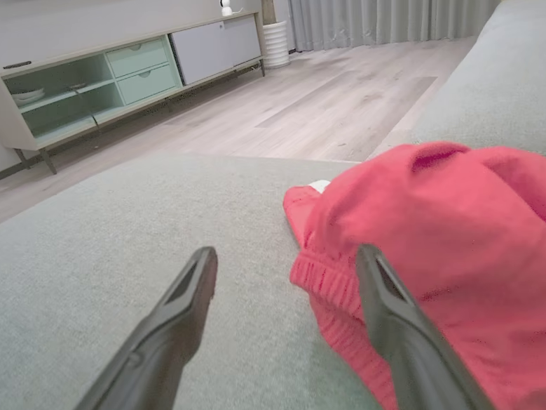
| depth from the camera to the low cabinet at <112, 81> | 1.99 metres. |
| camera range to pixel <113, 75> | 1.98 metres. |
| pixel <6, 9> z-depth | 1.81 metres. |
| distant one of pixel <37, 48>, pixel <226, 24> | Pixel <226, 24>. |
